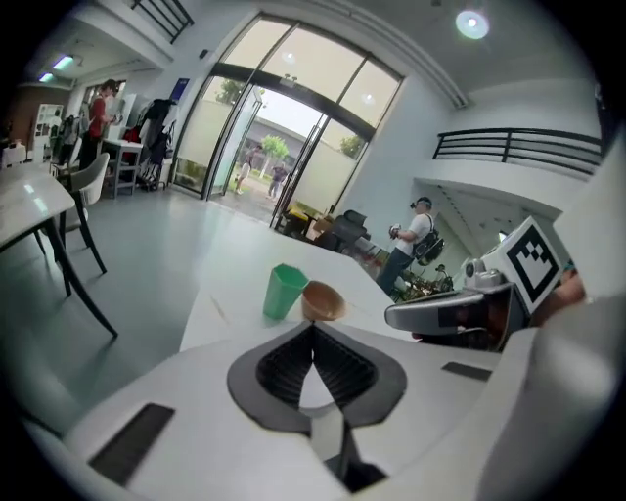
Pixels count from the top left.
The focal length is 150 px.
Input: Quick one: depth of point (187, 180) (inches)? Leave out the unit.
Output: 94.4
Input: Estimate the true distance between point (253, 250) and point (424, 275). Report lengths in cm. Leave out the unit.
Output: 507.7
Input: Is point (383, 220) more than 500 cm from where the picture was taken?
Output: No
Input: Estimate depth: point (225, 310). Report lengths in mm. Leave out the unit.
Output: 232
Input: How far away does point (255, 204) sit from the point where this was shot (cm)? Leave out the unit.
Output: 316.3
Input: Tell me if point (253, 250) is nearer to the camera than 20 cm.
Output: No
